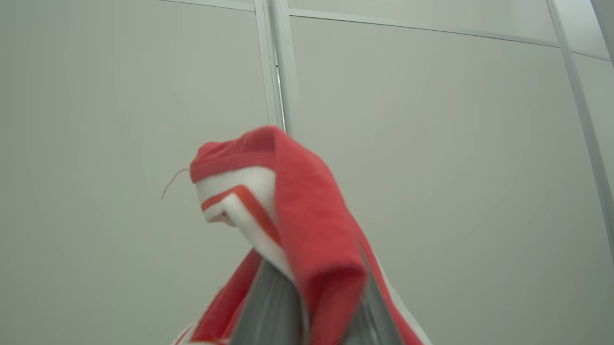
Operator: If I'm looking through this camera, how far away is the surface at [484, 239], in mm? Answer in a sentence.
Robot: The z-distance from the camera to the surface at [484, 239] is 641 mm.
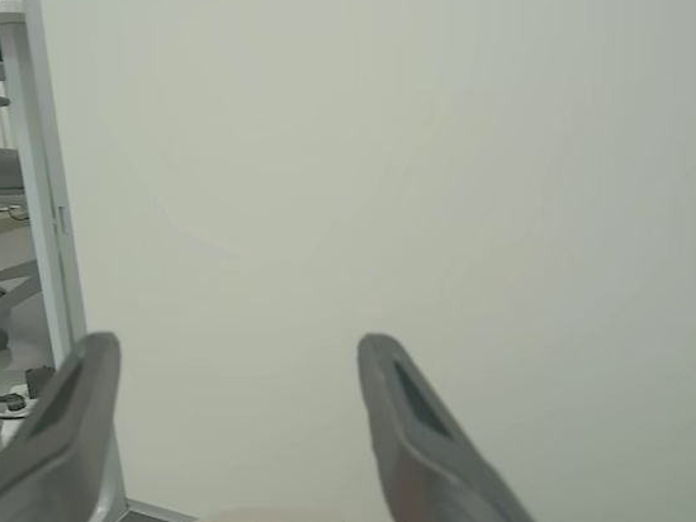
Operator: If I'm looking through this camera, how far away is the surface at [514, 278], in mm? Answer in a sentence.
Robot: The z-distance from the camera to the surface at [514, 278] is 601 mm.
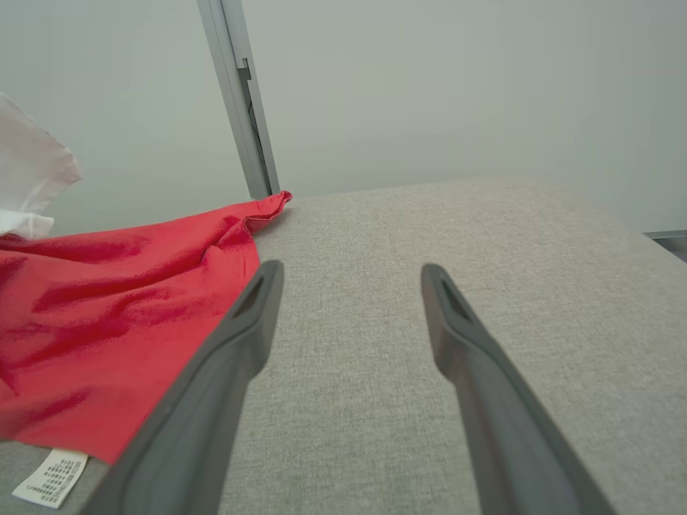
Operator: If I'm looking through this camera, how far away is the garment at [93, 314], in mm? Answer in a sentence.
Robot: The z-distance from the camera to the garment at [93, 314] is 242 mm.
